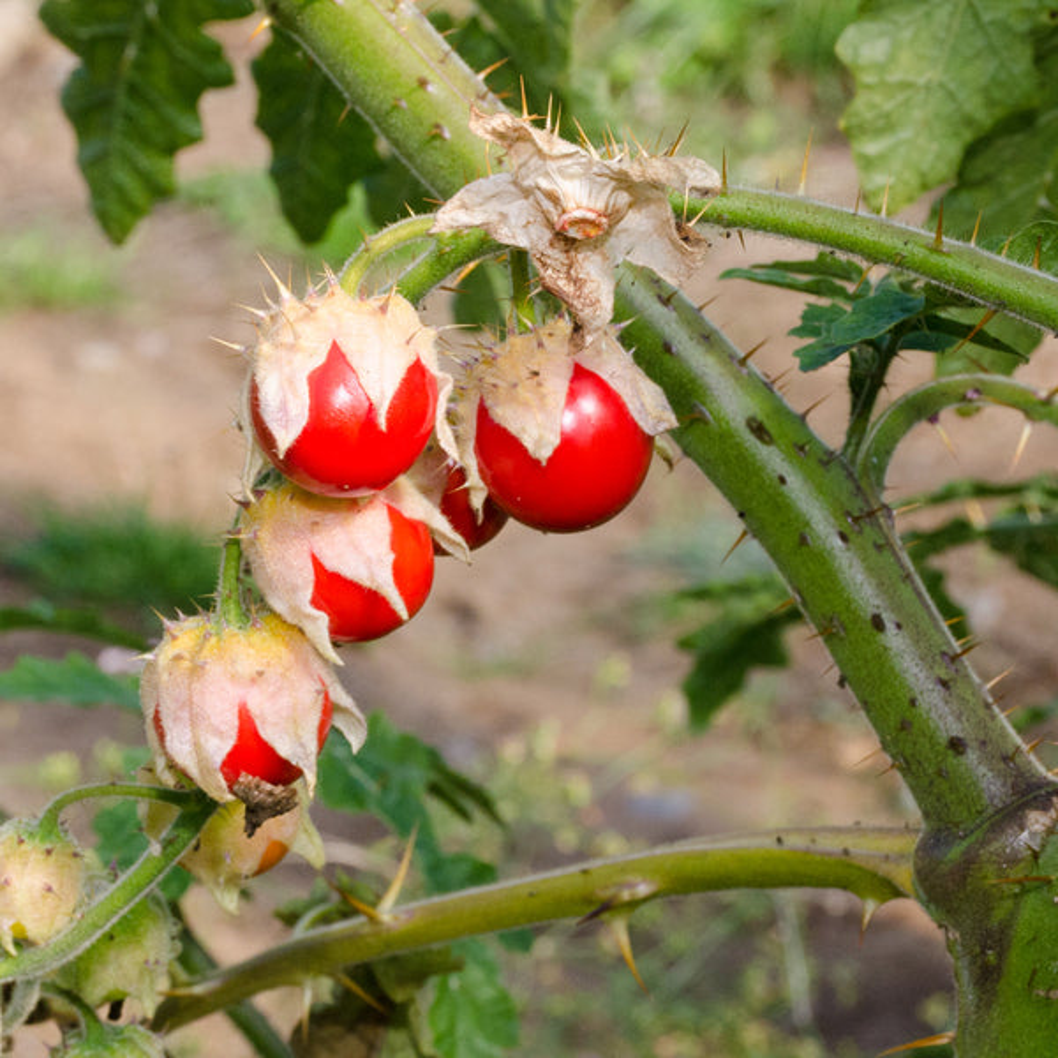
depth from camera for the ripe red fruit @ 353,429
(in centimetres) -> 19.8 centimetres
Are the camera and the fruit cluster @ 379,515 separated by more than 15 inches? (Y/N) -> N
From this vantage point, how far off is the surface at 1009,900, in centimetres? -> 21.8 centimetres
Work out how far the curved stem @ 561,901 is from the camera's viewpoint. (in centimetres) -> 25.7 centimetres
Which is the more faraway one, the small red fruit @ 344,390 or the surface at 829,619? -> The surface at 829,619
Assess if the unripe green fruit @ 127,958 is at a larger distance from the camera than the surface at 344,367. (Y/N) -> Y
